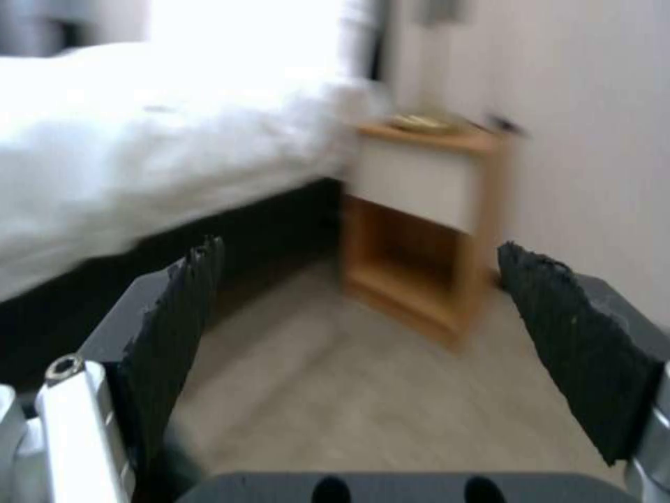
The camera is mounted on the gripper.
Q1. Find the distance between the surface at (265, 285) and the camera.
A1. 48.7 inches.

Q2. How far is the bed seen at (139, 155) from me, looking through this camera?
A2. 24.2 inches.

Q3. How far is it from the surface at (529, 66) over to the bed seen at (139, 155)?
A3. 42.8 inches.

Q4. Which one's further back, the surface at (10, 184) or the surface at (285, 212)?
A4. The surface at (285, 212).

Q5. how far away is the surface at (226, 130) from the camera in this shot
A5. 29.8 inches.

Q6. For this image, determine the depth of the surface at (529, 66).
A6. 41.1 inches.

Q7. For the surface at (566, 239) and the surface at (620, 67), which is farther from the camera?
A7. The surface at (566, 239).

Q8. Please compute the straight-line distance between the surface at (620, 67) and the surface at (285, 212).
A8. 38.1 inches.

